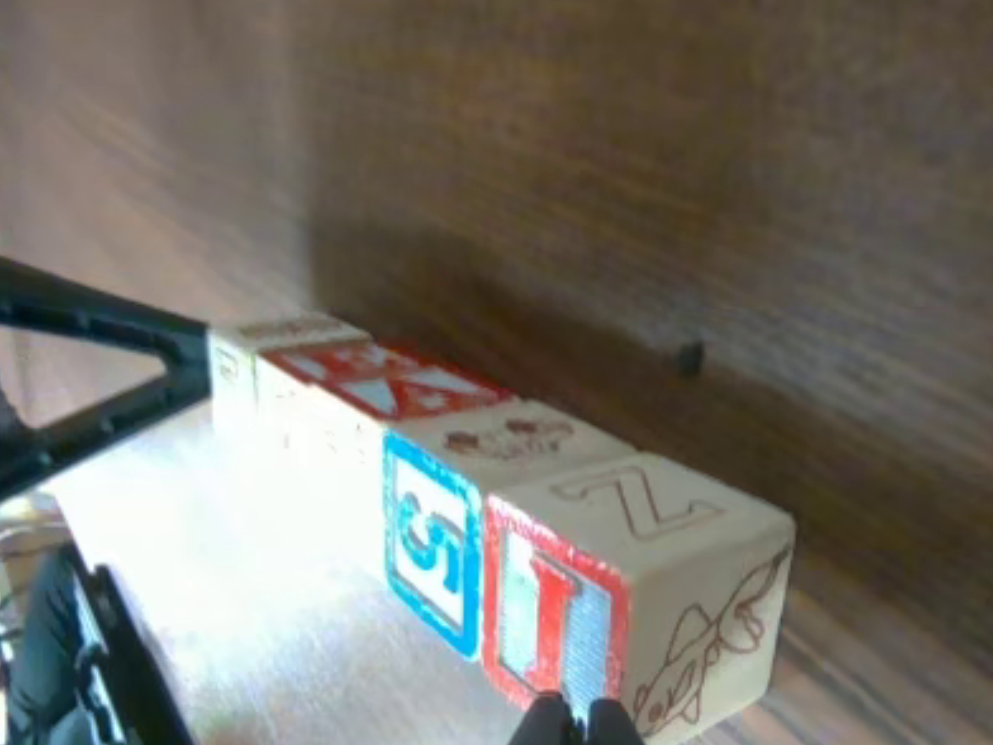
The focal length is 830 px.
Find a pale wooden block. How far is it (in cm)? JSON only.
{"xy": [639, 556], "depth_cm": 9.9}
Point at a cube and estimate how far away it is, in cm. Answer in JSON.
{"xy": [239, 340], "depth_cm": 18.3}
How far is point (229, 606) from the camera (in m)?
0.352
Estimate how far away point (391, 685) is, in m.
0.227
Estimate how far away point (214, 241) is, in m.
0.283
